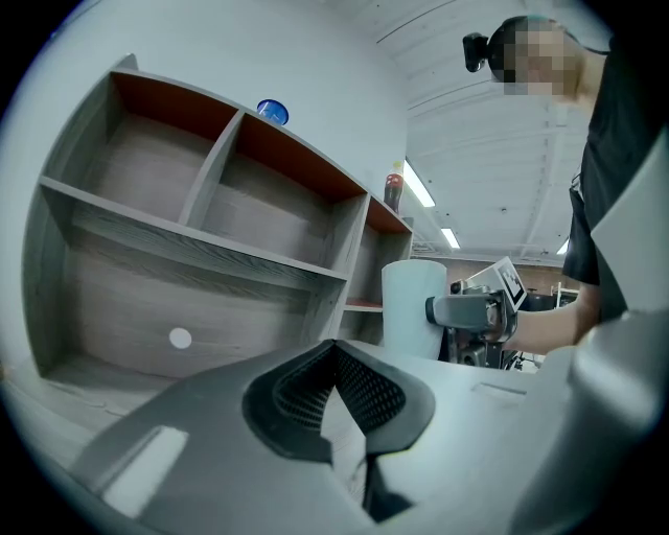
distance from pixel (x=281, y=132) to pixel (x=374, y=400) (centimeters):
35
z offset pixel (x=451, y=137) from pixel (x=281, y=132) (centimeters):
107
camera-to-pixel (x=461, y=242) distance (centimeters):
385
further back: pixel (x=207, y=202) or pixel (x=240, y=172):
pixel (x=240, y=172)
